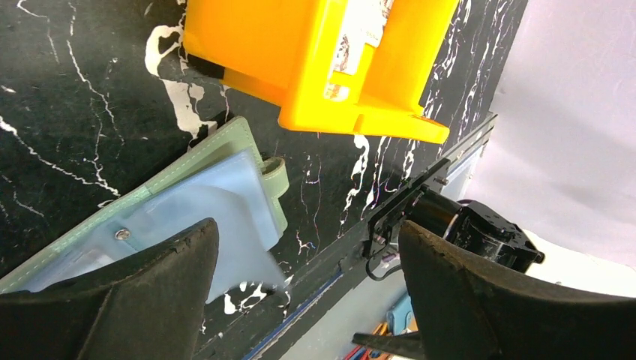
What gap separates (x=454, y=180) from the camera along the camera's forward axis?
0.58 m

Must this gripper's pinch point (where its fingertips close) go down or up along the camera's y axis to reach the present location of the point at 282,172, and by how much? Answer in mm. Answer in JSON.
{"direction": "up", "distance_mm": 24}

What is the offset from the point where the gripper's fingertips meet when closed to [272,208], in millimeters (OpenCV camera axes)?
(-22, -2, 53)

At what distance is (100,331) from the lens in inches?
2.56

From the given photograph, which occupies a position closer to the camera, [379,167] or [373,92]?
[373,92]

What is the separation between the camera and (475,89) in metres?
0.45

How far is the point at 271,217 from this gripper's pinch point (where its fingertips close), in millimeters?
59

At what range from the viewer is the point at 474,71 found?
0.42 m

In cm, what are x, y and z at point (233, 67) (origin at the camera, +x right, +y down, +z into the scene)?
(-2.8, -4.2, 11.7)

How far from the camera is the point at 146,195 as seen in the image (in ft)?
0.48

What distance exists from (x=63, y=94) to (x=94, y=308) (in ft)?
0.28

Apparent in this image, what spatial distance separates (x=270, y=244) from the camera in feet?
0.73

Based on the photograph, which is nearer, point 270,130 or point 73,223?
point 73,223

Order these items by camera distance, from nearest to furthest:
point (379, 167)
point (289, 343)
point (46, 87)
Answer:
point (46, 87), point (379, 167), point (289, 343)

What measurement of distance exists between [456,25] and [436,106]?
0.09 metres

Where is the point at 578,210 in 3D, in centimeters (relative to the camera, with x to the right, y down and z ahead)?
(46.6, 4.8, 56.0)

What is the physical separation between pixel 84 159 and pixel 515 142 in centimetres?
65.5

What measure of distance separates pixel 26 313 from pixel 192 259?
66mm

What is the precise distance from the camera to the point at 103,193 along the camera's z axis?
0.452 feet

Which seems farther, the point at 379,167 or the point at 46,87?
the point at 379,167

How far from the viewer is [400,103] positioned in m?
0.23

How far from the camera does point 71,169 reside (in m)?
0.12

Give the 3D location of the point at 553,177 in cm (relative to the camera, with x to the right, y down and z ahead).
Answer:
(42.6, -1.0, 56.4)

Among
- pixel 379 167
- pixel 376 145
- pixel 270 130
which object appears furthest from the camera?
pixel 379 167

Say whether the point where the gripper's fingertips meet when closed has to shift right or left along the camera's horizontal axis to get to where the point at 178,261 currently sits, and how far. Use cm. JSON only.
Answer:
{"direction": "left", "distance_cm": 4.0}

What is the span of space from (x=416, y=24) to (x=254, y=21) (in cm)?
15.1

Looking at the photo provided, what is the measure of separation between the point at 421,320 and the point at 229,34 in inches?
4.79
